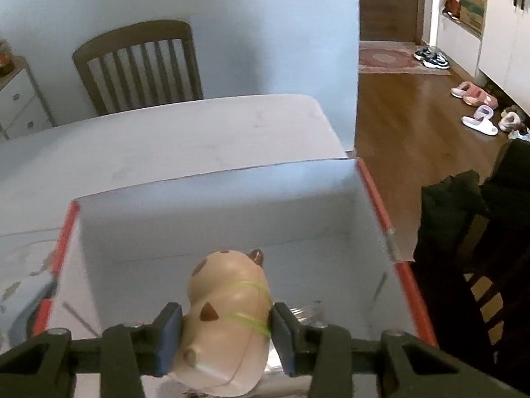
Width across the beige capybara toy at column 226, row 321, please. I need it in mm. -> ~32 millimetres
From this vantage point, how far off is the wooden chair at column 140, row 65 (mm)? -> ~1162 millimetres
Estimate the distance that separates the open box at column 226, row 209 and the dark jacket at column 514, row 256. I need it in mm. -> ~559 millimetres
